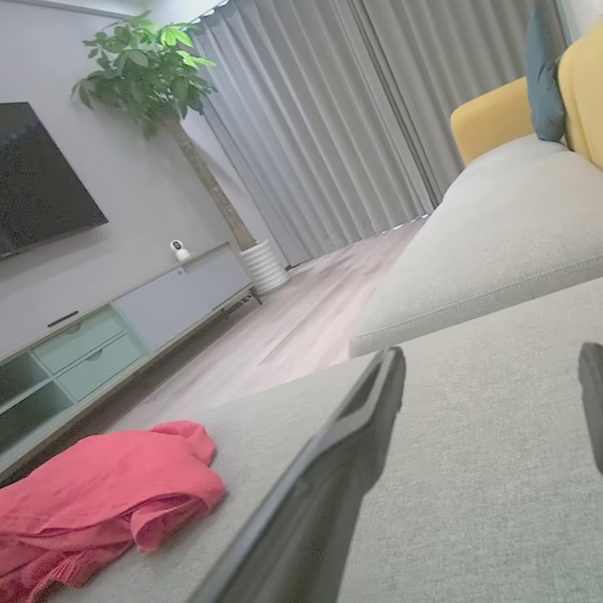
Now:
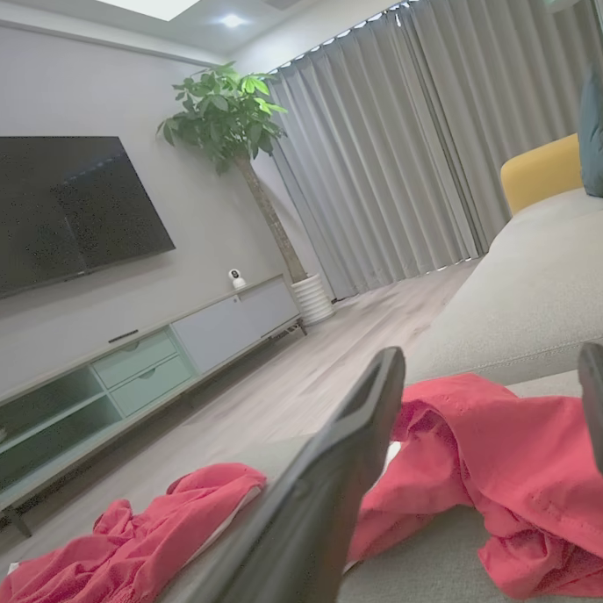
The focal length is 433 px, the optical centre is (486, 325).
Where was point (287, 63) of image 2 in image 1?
[210, 11]
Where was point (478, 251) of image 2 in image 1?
[434, 206]
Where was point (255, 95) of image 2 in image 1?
[178, 47]
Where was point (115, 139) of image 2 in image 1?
[25, 105]
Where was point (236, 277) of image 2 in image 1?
[179, 248]
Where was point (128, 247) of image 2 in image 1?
[55, 224]
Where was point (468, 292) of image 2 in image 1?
[419, 242]
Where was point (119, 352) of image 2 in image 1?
[61, 335]
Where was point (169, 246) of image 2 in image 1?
[101, 219]
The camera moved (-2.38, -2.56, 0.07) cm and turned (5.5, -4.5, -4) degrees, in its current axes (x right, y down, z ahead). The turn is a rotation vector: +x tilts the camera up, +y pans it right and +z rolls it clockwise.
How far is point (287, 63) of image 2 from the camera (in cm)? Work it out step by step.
In image 1: (210, 11)
Lens distortion: too large to triangulate
Estimated depth ≈ 363.8 cm
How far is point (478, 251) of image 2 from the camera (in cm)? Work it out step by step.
In image 1: (434, 206)
Lens distortion: small
Without the rotation = (434, 206) rotated by (-5.5, 4.5, 4) degrees = (476, 248)
Disparity in y = 248 - 251 = -3 px, too small to triangulate
Estimated depth ≈ 387.9 cm
